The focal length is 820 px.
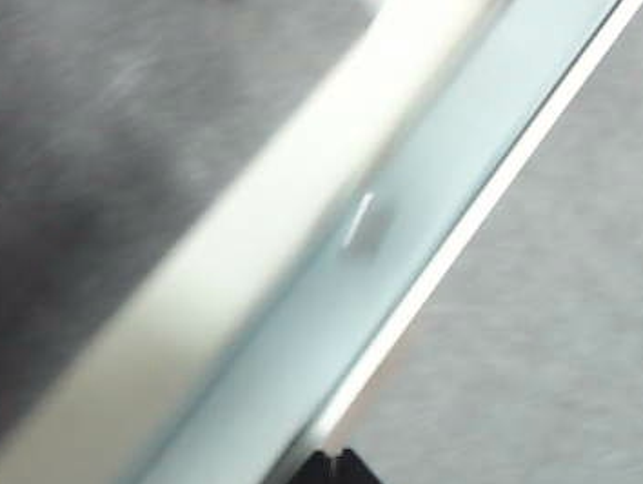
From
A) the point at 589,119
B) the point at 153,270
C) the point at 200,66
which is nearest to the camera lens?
the point at 153,270

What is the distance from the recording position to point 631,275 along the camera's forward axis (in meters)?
0.29

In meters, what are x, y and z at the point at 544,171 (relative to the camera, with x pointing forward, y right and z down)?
(0.291, 0.078, -0.025)

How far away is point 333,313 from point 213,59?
0.09 m

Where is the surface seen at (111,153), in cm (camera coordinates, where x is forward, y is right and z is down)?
(24.6, -6.2, -2.6)

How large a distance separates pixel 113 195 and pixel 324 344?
0.07 m

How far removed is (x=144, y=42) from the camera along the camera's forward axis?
0.26 meters

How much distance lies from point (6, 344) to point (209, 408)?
0.06 metres

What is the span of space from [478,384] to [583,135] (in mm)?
103

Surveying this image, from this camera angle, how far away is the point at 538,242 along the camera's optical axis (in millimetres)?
283

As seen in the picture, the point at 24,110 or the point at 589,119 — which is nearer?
the point at 24,110

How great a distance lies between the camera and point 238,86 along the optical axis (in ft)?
0.86

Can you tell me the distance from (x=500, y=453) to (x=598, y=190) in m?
0.10

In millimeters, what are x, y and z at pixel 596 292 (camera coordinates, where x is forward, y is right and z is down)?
(284, 95, 17)

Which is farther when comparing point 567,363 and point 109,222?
point 567,363

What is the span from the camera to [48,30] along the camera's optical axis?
0.25 meters

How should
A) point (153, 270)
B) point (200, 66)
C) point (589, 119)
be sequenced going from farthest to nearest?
point (589, 119) → point (200, 66) → point (153, 270)

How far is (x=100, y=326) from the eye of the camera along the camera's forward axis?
0.23m

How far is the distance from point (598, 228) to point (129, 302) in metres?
0.16

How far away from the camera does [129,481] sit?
219 millimetres

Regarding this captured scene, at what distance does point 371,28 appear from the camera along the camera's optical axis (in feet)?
0.93

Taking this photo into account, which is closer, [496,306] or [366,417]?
[366,417]

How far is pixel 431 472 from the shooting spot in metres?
0.25
